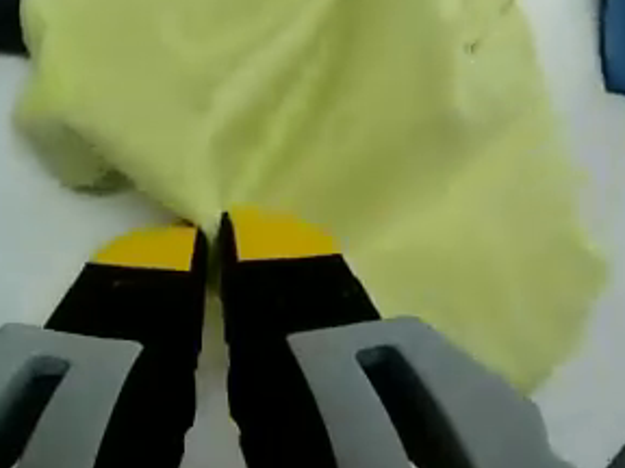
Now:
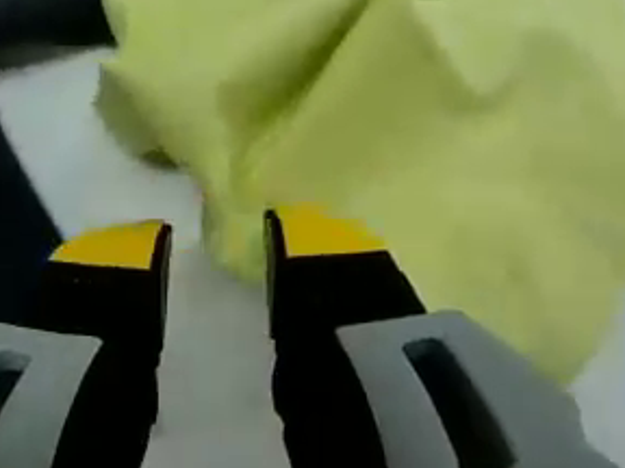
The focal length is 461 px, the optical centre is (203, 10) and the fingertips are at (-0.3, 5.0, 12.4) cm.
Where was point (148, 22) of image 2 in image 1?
[68, 38]
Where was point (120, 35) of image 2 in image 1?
[34, 47]
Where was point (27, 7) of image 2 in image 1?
out of view
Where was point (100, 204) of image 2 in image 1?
[0, 219]
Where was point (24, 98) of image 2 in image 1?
out of view
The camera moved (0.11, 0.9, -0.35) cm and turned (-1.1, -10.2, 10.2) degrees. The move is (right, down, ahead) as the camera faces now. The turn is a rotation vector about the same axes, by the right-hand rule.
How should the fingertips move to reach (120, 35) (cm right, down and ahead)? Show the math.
Match in image 1: (34, 47)
Lens distortion: too large to triangulate
Depth by eye ≈ 16.9 cm
Right of the camera = (x − centre x) × depth ÷ focal length = (120 − 203) × 16.9 ÷ 461 = -3.0 cm
Down from the camera = (y − centre y) × depth ÷ focal length = (35 − 10) × 16.9 ÷ 461 = 0.9 cm
From the fingertips = (right, down, depth) − fingertips = (-3.0, 0.9, 16.9) − (-0.3, 5.0, 12.4) = (-2.7, -4.1, 4.5) cm
Between the fingers? no
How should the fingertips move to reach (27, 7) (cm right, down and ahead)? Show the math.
Match in image 1: out of view, so can't triangulate
Depth by eye ≈ 17.8 cm
Right of the camera ≈ -7.2 cm
Down from the camera ≈ -0.1 cm
From the fingertips = (right, down, depth) − fingertips = (-7.2, -0.1, 17.8) − (-0.3, 5.0, 12.4) = (-6.9, -5.1, 5.4) cm
Between the fingers? no
